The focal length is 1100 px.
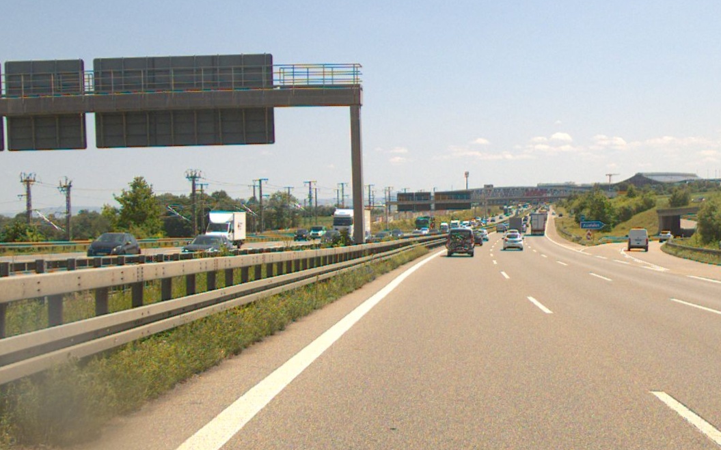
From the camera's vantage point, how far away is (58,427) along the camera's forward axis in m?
8.06

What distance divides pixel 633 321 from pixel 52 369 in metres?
13.8

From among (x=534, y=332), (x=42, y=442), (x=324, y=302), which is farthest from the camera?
(x=324, y=302)

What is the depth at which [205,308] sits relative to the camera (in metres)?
14.8

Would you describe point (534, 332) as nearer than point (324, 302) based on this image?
Yes

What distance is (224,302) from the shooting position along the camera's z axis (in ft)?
52.5

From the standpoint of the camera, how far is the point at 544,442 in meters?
8.27

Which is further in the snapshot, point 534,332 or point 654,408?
point 534,332

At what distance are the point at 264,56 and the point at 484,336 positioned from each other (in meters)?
40.3

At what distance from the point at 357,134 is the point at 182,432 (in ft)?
150

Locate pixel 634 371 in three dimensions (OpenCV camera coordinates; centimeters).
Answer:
(321, 164, 1272)

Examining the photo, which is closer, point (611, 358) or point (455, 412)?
point (455, 412)

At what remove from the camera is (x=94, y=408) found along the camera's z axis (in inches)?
328

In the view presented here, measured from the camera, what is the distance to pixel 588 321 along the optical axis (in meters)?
20.7

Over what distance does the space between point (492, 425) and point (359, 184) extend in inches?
1778

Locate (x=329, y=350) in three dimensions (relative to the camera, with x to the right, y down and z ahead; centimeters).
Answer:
(-42, 162, 1497)

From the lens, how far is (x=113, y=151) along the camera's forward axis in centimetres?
5688

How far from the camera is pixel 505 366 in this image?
13.2 m

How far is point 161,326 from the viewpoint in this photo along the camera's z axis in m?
12.5

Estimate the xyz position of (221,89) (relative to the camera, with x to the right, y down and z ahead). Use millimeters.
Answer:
(-6895, -6452, 56086)

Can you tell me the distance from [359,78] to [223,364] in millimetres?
42947

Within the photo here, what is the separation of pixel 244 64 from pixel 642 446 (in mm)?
49484

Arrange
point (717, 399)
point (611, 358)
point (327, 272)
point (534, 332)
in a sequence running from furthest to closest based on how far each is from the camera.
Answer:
1. point (327, 272)
2. point (534, 332)
3. point (611, 358)
4. point (717, 399)
